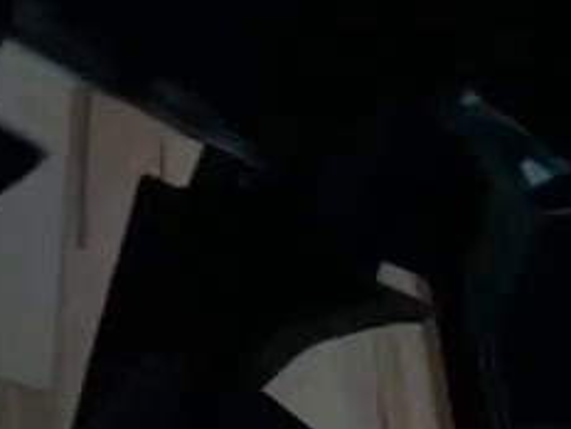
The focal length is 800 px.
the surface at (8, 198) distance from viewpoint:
24.6 centimeters.
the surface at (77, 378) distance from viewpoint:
24.3 centimeters.
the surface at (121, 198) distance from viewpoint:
29.0 centimeters.
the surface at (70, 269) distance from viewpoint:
25.7 centimeters.
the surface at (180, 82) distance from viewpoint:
10.3 centimeters.
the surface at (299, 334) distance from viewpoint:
14.8 centimeters.
